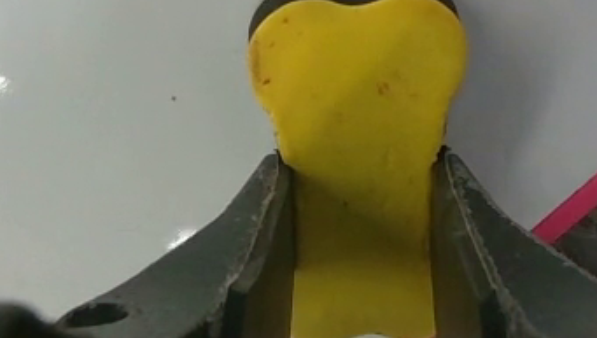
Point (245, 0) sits 13.7cm from the camera.
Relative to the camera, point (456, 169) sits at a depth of 12.9cm.
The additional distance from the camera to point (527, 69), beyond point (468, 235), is 4.1cm.
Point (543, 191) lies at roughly 15.3cm from the camera.
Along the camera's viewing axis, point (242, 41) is 14.1cm out.
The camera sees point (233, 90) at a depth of 14.6cm.
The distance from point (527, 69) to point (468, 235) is 5.4cm.
